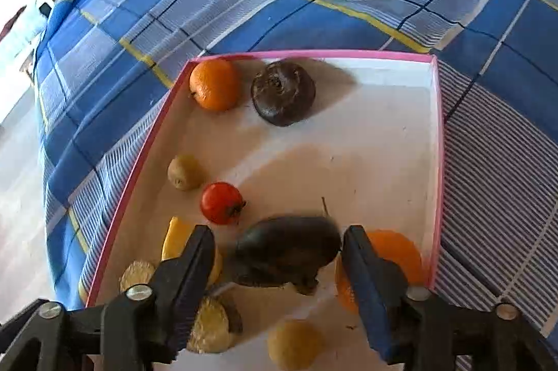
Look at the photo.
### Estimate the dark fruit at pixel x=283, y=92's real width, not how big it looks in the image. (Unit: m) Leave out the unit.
0.042

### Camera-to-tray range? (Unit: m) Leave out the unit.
0.187

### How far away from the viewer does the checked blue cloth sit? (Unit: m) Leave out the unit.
0.172

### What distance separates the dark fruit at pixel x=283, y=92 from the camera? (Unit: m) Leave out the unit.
0.201

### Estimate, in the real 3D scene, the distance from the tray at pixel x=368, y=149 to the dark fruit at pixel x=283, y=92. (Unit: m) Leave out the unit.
0.065

